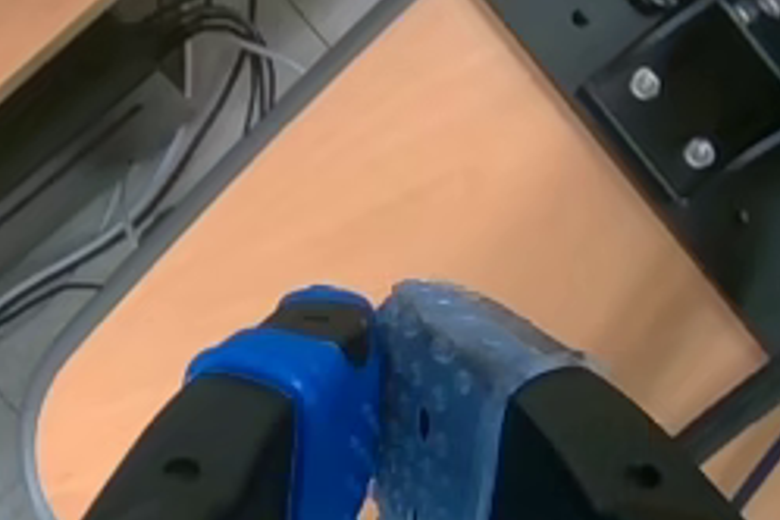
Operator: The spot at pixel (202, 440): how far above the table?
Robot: 0.344 meters
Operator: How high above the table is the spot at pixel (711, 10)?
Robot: 0.022 meters
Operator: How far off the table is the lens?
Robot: 0.440 meters
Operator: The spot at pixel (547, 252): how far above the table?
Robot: 0.000 meters
